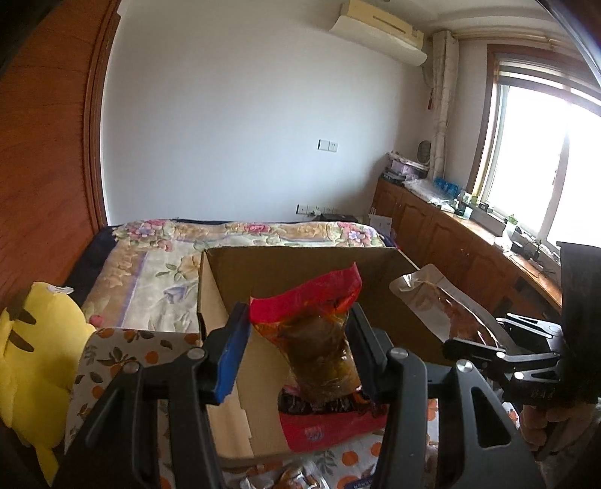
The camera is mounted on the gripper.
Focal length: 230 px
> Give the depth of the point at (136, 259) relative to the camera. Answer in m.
about 0.720 m
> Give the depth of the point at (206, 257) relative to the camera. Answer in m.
about 0.265 m
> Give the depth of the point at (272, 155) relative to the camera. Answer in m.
about 1.725 m
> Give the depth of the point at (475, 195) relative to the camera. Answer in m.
about 1.447 m
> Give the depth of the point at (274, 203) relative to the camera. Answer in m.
about 1.957 m
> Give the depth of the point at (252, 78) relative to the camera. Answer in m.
about 1.347 m
